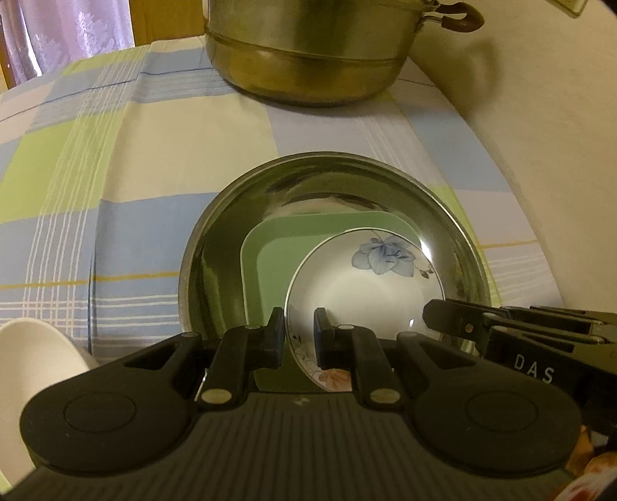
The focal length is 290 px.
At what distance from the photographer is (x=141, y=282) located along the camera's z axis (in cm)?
18.3

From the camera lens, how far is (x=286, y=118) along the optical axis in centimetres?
28.4

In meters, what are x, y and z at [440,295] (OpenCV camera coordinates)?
(0.088, 0.032, 0.164)

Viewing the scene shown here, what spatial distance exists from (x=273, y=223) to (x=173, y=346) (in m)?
0.133

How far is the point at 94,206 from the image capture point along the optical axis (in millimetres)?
203

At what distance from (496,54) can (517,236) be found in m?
0.262

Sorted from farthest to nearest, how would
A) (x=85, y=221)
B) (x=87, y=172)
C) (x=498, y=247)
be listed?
1. (x=498, y=247)
2. (x=87, y=172)
3. (x=85, y=221)

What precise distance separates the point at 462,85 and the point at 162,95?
434mm

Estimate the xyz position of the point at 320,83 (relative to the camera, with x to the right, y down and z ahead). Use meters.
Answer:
(0.020, -0.161, 0.257)

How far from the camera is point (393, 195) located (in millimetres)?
218

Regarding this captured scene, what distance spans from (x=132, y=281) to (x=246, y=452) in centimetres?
17.9

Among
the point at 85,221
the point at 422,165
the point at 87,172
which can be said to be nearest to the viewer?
the point at 85,221

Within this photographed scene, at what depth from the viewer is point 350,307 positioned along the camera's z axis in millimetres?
168

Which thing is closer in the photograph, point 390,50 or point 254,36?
point 254,36

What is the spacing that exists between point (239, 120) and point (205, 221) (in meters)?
0.150

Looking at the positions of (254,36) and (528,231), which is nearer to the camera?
(254,36)

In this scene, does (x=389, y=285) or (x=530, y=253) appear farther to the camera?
(x=530, y=253)

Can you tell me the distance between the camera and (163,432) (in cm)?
4.4

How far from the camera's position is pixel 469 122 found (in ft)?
1.181

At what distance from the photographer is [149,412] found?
4.9 cm

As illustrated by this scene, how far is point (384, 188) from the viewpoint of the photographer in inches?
8.59

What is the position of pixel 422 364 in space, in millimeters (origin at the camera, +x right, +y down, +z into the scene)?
(34, 34, 71)

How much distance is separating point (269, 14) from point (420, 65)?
37.1 centimetres
